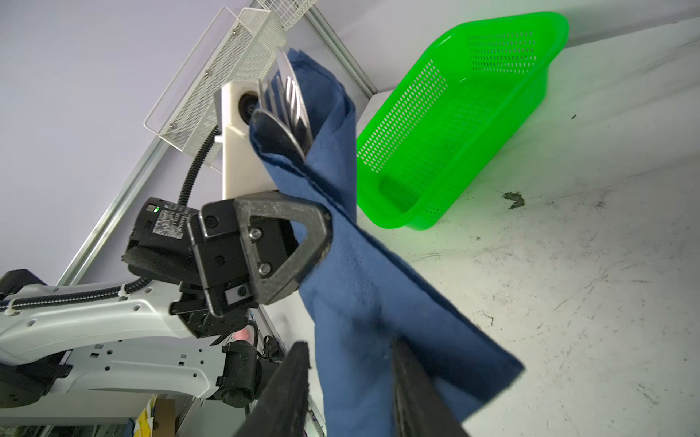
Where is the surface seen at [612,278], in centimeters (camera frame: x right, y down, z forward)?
(28.1, 6.6, 25.8)

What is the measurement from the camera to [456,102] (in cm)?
52.4

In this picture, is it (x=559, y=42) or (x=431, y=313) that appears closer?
(x=431, y=313)

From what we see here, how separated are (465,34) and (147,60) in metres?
0.655

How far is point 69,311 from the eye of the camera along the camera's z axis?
25.2 centimetres

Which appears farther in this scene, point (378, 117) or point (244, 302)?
point (378, 117)

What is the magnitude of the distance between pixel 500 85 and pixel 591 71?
0.125m

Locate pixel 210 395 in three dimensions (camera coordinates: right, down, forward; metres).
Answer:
(-0.220, 0.281, 0.399)

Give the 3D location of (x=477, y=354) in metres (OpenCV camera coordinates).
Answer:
(0.040, 0.040, 0.074)

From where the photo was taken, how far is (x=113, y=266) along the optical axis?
0.557m

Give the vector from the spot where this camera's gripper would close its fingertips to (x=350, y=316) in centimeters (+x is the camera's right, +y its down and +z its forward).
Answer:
(0.3, -0.8, 1.1)

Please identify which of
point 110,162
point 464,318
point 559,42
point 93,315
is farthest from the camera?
point 110,162

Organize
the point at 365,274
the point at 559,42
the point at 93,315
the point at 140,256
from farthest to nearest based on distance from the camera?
the point at 559,42 > the point at 93,315 > the point at 140,256 > the point at 365,274

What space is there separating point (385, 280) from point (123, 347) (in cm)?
44.1

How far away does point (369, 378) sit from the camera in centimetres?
9.6

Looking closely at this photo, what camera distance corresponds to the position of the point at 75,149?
0.490 m

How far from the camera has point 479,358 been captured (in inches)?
2.90

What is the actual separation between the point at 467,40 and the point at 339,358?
57.6cm

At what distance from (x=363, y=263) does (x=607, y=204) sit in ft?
1.162

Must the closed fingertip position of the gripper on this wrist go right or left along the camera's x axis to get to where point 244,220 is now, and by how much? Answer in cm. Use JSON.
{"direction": "left", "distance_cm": 6.1}

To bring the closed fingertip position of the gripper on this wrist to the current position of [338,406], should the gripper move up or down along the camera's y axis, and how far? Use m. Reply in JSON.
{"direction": "down", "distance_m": 0.027}

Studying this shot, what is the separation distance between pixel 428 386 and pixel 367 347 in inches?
1.37

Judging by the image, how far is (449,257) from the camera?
0.387 m

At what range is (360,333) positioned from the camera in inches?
4.01

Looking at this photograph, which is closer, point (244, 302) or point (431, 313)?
point (431, 313)

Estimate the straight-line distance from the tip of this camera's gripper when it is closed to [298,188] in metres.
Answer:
0.072

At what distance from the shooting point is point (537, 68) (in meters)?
0.317
